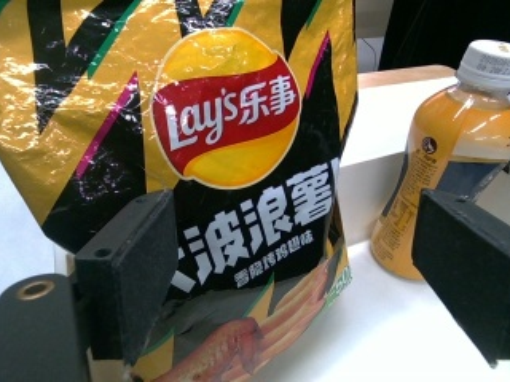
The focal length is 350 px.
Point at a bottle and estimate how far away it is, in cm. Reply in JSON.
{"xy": [451, 150], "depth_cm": 19.7}
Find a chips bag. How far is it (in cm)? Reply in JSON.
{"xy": [161, 120], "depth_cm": 11.0}
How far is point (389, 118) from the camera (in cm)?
47.2
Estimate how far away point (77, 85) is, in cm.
10.0
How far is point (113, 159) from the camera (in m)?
0.105
